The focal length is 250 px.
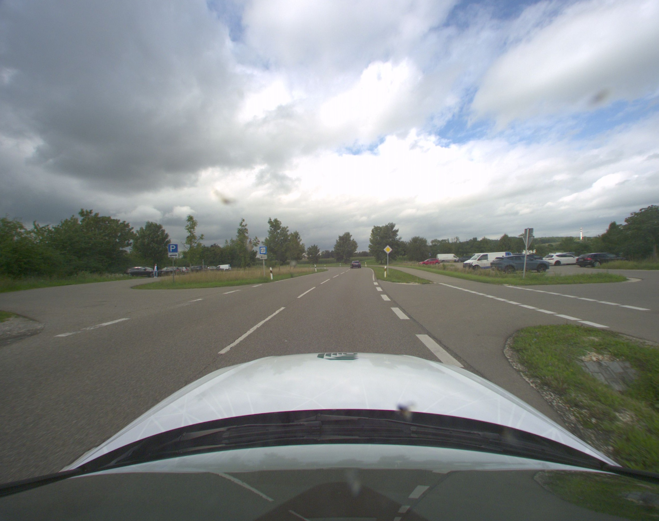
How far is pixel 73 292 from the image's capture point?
14.5 m

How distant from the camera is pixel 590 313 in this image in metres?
6.59

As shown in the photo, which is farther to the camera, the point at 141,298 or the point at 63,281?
the point at 63,281

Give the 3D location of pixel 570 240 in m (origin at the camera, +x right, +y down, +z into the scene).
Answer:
(55.74, -4.45, 58.22)

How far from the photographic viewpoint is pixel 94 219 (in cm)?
3601

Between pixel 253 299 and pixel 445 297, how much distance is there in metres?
7.54

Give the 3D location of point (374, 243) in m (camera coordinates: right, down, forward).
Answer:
(11.34, -4.46, 69.67)

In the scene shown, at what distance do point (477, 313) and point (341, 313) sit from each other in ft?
12.4

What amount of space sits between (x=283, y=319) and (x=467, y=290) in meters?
9.24

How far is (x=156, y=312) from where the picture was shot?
7.05m

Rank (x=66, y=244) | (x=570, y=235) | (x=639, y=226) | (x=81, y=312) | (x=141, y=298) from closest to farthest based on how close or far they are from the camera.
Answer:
(x=81, y=312) → (x=141, y=298) → (x=639, y=226) → (x=66, y=244) → (x=570, y=235)

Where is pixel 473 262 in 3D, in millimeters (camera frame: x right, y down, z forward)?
(14802, 411, 26214)

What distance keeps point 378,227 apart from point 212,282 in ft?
187

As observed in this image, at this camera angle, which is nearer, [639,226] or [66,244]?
[639,226]

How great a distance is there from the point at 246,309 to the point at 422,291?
8111mm

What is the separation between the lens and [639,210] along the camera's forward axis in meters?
21.7

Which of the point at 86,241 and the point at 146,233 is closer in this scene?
the point at 86,241

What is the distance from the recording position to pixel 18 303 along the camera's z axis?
33.6 ft

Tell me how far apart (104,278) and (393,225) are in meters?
57.9

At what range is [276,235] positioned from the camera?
33.5m

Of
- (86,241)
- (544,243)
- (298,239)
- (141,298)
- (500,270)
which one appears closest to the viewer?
(141,298)

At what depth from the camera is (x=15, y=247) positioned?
68.6 feet

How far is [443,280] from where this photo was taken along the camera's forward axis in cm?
1751
